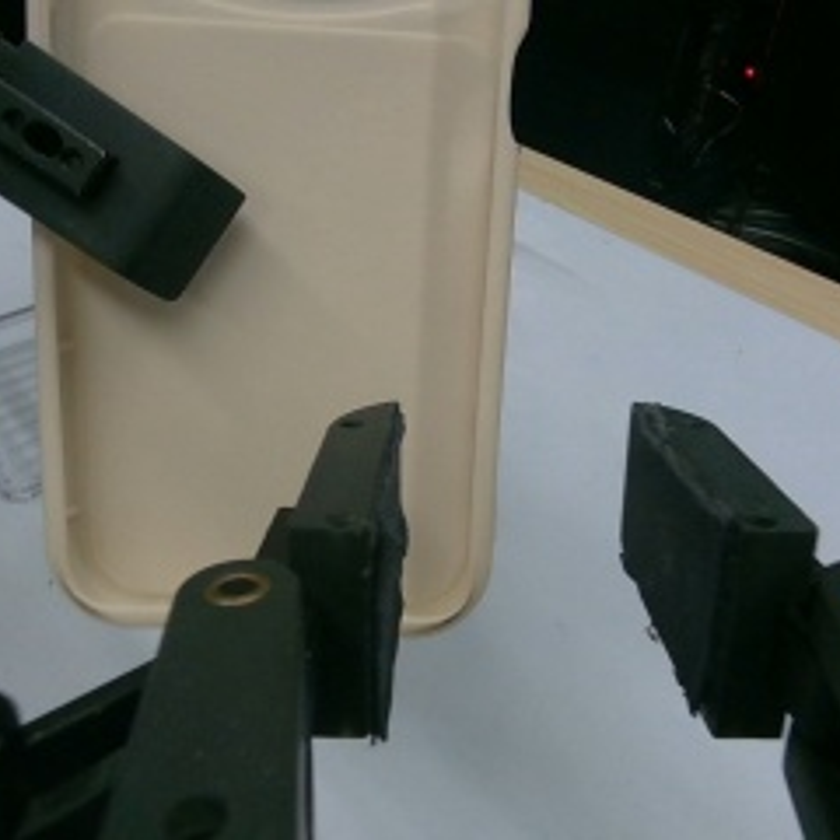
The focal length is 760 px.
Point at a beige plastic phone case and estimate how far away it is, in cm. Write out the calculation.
Location: (334, 99)
Opposite edges: (40, 315), (502, 315)
Apparent size = 502 - 40 = 462 px
True size ≈ 8.3 cm
Depth = focal length · true size / apparent size = 760 · 8.3 / 462 = 13.7 cm
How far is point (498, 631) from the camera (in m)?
0.242
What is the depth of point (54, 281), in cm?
13.4
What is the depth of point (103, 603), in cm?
14.6
